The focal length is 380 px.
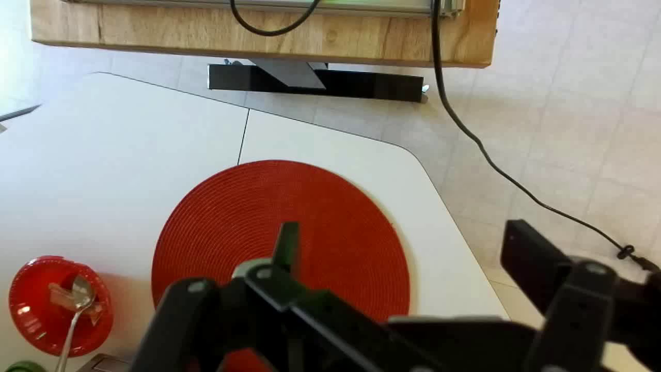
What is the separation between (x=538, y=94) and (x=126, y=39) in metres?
1.088

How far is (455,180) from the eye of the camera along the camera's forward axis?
118.4 centimetres

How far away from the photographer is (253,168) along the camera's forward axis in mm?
508

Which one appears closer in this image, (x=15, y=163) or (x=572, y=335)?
(x=572, y=335)

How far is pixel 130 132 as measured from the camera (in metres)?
0.528

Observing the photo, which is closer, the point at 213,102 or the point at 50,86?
the point at 213,102

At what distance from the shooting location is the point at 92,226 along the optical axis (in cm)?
55.0

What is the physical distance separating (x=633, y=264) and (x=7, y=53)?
2.196 metres

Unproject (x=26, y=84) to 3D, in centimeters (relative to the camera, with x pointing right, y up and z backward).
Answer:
(-108.8, 36.8, -134.8)

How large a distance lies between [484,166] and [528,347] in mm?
1168

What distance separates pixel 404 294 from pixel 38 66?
59.42 inches

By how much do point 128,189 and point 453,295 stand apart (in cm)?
47.7

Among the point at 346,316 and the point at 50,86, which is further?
the point at 50,86

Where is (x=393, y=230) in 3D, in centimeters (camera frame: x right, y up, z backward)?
(8.2, -5.6, -50.5)

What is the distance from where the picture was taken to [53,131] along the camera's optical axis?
53.9 cm

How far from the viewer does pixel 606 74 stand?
3.621 feet

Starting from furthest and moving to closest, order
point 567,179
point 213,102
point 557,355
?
point 567,179 → point 213,102 → point 557,355

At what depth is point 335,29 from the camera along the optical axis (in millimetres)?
487

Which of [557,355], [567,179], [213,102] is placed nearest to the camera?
[557,355]

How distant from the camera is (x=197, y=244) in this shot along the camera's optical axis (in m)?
0.530

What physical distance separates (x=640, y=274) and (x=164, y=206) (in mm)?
1357

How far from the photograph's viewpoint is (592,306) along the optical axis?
9.1 cm

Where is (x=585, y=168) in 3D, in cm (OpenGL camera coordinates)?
(76.3, 6.0, -114.2)
